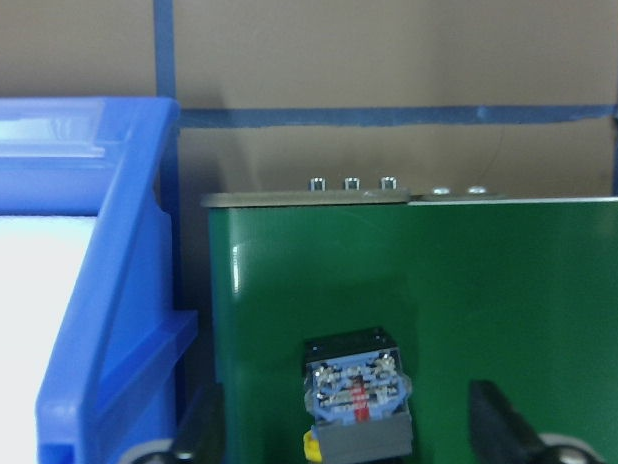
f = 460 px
Query: Give the 3D distance separating the point at (x=209, y=31) and the point at (x=516, y=192). Tell me briefly.
Result: Best guess: 18.5 cm.
Query: Which one is less deep in the scene, the point at (x=516, y=192) or the point at (x=566, y=428)? Tell me briefly.
Result: Closer: the point at (x=566, y=428)
Query: Of the point at (x=120, y=435) and the point at (x=133, y=47), which is a longer way from the camera? Tell me briefly.
Result: The farther one is the point at (x=133, y=47).
Query: How far does the camera sit from the point at (x=159, y=57)? Tell me briefly.
Result: I'd estimate 24.3 cm.
Query: What distance is the point at (x=209, y=31) from the camera at? Tell me briefly.
Result: Roughly 24.2 cm from the viewpoint.
